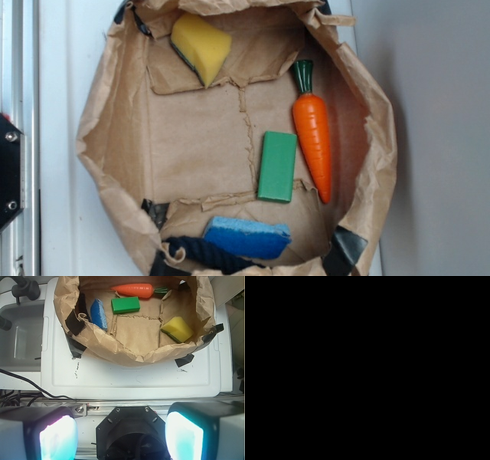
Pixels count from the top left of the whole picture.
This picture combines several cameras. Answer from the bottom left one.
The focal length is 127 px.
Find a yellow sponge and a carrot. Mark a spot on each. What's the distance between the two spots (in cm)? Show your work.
Yellow sponge: at (177, 329), depth ≈ 25.0 cm
Carrot: at (134, 290), depth ≈ 27.0 cm
Difference across the image ≈ 12.4 cm
Depth difference = 27.0 - 25.0 = 2.0 cm
Straight-line distance = sqrt(difference across the image^2 + depth difference^2) = sqrt(12.4^2 + 2.0^2) = 12.6 cm
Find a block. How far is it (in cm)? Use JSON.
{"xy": [125, 305], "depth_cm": 27.2}
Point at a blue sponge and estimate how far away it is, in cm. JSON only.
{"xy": [99, 313], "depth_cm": 25.7}
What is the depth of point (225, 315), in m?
0.285
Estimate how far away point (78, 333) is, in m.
0.174
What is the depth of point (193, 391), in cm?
27.5
